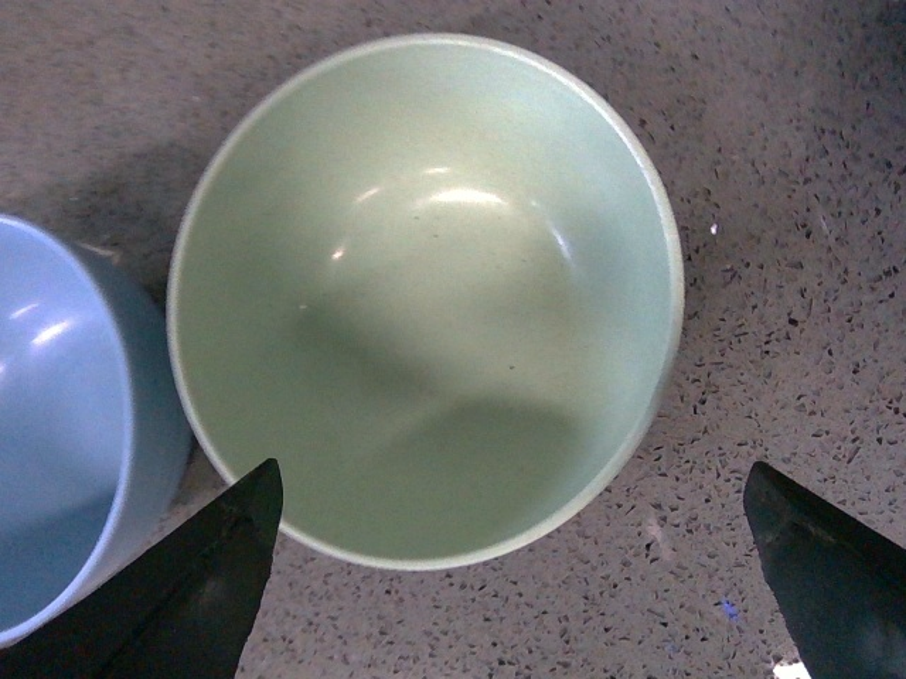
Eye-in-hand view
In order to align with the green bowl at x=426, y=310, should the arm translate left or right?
left

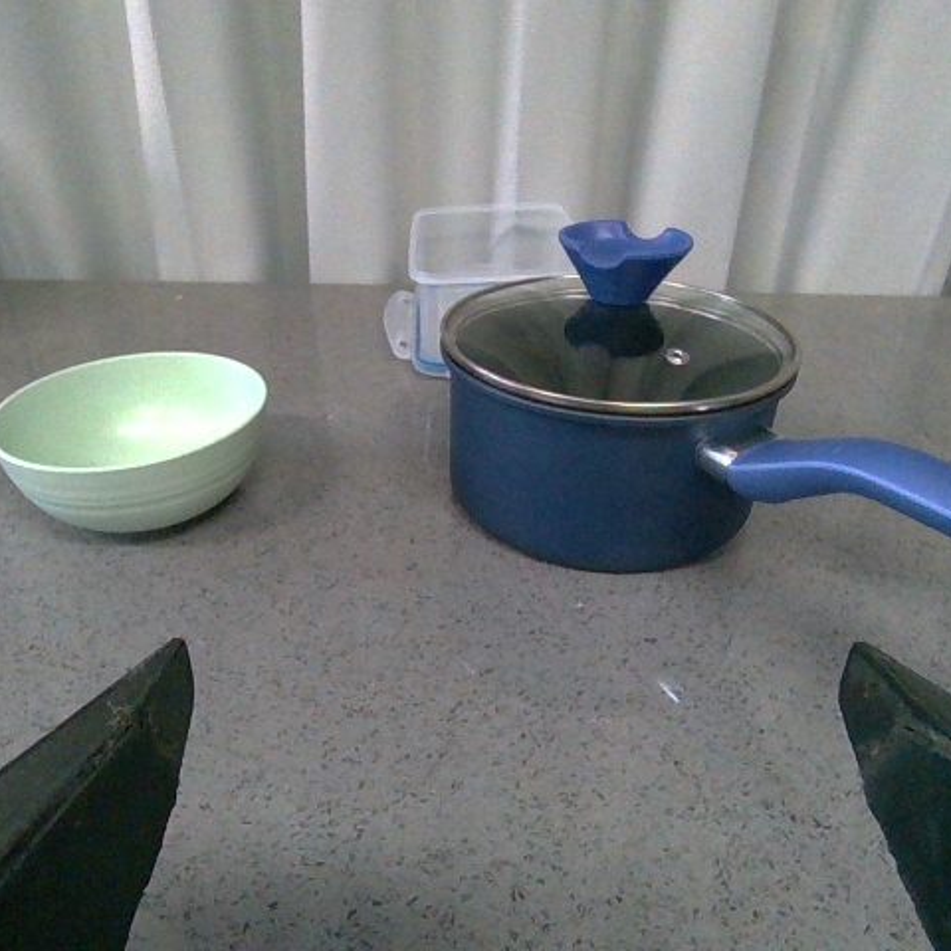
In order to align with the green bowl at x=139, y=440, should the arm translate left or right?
left

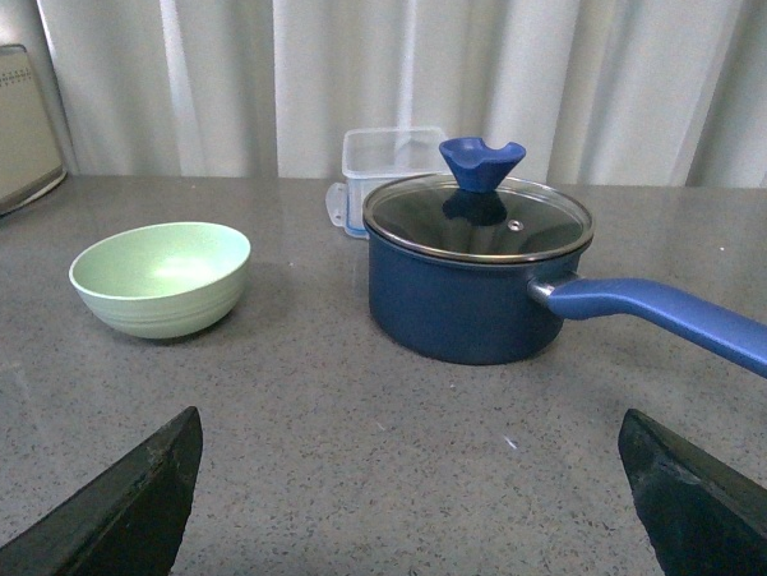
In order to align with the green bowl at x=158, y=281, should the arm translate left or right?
left

